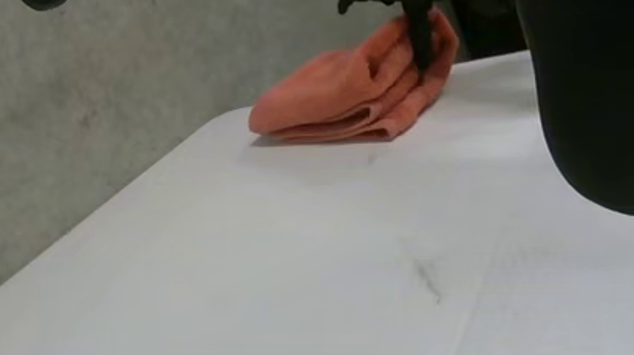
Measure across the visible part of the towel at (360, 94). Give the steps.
Actual span ~ 23.5 cm
Endpoints: (275, 137), (457, 47)
Apparent span = sqrt((457 - 275)**2 + (137 - 47)**2) = 203 px
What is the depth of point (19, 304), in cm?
61.3
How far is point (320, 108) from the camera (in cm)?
66.5
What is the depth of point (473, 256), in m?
0.398
